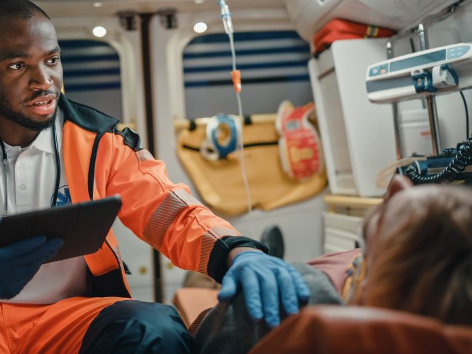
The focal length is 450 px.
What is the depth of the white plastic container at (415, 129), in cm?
229.7
